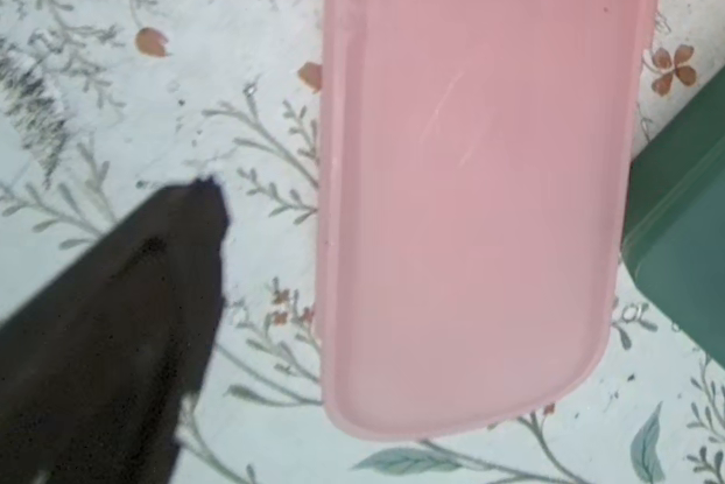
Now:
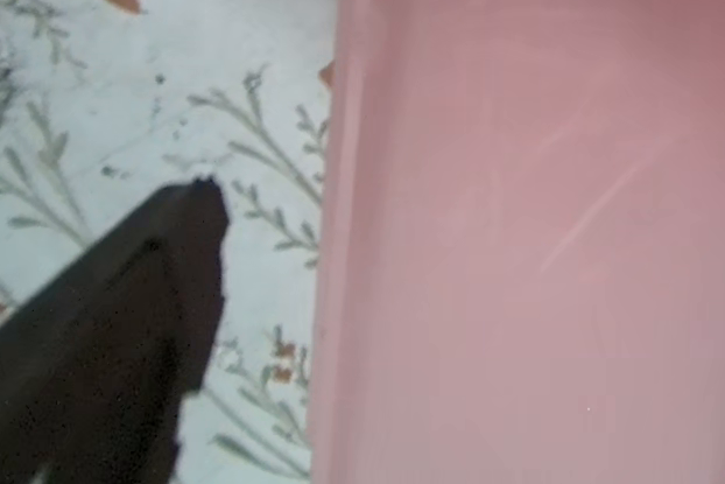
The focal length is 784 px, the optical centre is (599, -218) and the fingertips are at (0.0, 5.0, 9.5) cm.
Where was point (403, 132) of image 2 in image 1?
[368, 90]
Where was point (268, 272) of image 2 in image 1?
[265, 235]
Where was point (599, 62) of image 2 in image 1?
[488, 13]
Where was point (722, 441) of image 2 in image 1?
[590, 251]
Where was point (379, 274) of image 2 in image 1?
[361, 194]
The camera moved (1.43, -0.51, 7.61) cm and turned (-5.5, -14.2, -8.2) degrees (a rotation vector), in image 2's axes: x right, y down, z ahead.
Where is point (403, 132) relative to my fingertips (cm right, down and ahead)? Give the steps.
In image 1: (368, 90)
Lens distortion: small
With the camera's turn undone = (368, 90) rotated by (5.5, 14.2, 8.2) degrees = (539, -25)
Disparity in y = -25 - 132 = -157 px
Pixels from centre = -25 - (-218) = 193 px
Depth = (focal length · move down - pixels from centre · move ahead) / disparity = (784 · (-0.51) - 193 · 7.61) / (-157) = (-399.84 - 1468.73) / (-157) = -1868.57 / (-157) = 11.9 cm
Right of the camera ≈ -3.0 cm
Down from the camera ≈ 5.0 cm
Offset = (right, down, depth) - fingertips = (-3.0, 5.0, 11.9) - (0.0, 5.0, 9.5) = (-3.0, 0.0, 2.4) cm
Is that point where the fingertips would close? no
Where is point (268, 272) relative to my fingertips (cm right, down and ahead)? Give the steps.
In image 1: (265, 235)
Lens distortion: small
With the camera's turn undone = (265, 235) rotated by (5.5, 14.2, 8.2) degrees = (438, 78)
Disparity in y = 78 - 272 = -194 px
Pixels from centre = 78 - (-218) = 296 px
Depth = (focal length · move down - pixels from centre · move ahead) / disparity = (784 · (-0.51) - 296 · 7.61) / (-194) = (-399.84 - 2252.56) / (-194) = -2652.4 / (-194) = 13.7 cm
Right of the camera ≈ -5.7 cm
Down from the camera ≈ 8.0 cm
Offset = (right, down, depth) - fingertips = (-5.7, 8.0, 13.7) - (0.0, 5.0, 9.5) = (-5.7, 3.0, 4.2) cm
Is that point where the fingertips would close? no
